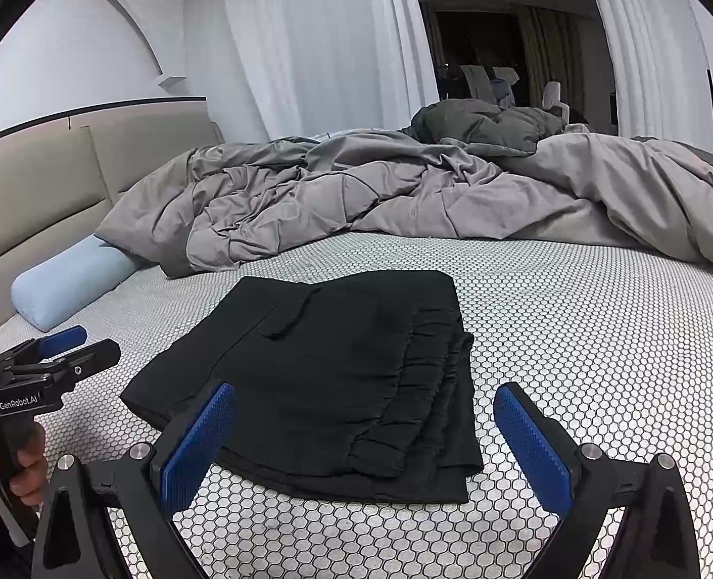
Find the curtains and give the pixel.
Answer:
(331, 46)

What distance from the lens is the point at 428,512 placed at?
14.4cm

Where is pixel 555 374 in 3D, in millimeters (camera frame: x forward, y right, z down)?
(209, 161, 68)

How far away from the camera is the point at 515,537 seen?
0.370ft

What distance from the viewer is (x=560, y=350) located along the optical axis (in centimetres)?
23.3

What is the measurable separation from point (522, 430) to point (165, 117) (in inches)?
70.81

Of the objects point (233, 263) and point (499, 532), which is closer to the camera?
point (499, 532)

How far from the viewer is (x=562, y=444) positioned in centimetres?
6.6

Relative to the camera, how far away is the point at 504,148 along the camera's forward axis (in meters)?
0.57

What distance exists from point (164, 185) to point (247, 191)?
286 millimetres

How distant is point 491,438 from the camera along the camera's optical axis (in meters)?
0.18

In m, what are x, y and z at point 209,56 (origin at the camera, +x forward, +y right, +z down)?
(1.344, -0.903, -1.430)

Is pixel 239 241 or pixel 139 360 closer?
pixel 139 360

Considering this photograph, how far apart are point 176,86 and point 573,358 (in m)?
2.05

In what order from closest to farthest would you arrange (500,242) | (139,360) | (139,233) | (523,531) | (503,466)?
1. (523,531)
2. (503,466)
3. (139,360)
4. (500,242)
5. (139,233)

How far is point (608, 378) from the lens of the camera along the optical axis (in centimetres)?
18.6

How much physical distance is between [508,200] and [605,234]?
0.682ft

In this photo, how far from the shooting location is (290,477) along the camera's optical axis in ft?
0.54
